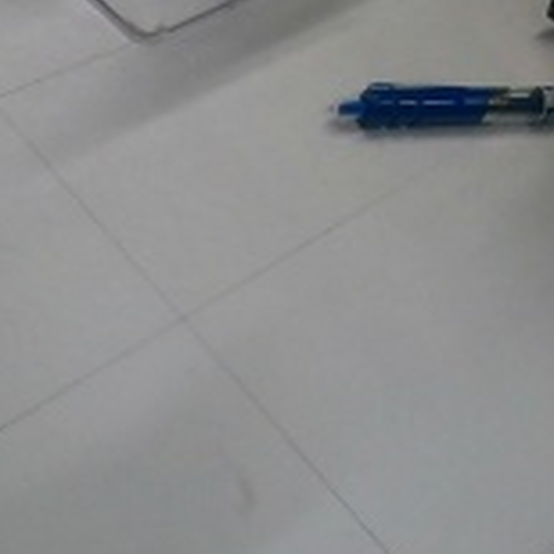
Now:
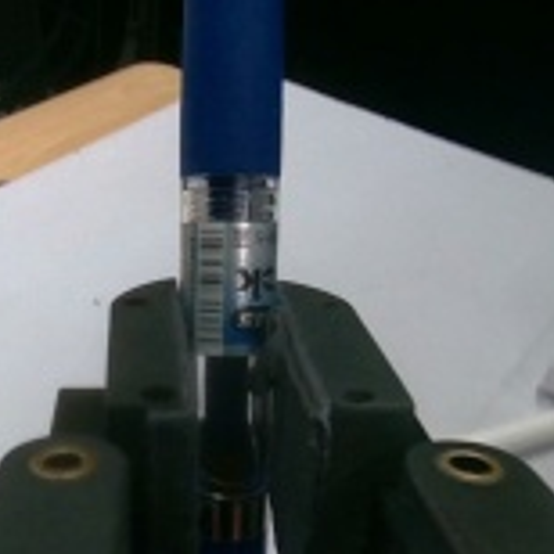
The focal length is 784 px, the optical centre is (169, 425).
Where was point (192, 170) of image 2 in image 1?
moved
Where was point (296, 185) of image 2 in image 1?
out of view
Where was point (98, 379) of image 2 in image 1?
out of view
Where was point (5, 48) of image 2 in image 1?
out of view
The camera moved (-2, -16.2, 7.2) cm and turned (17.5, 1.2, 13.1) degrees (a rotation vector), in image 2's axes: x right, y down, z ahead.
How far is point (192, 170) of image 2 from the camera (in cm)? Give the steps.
Same point in image 1: it moved, so can't triangulate
Estimated depth: about 9.7 cm
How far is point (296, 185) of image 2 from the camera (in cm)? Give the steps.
Same point in image 1: out of view, so can't triangulate
Estimated depth: about 48.9 cm
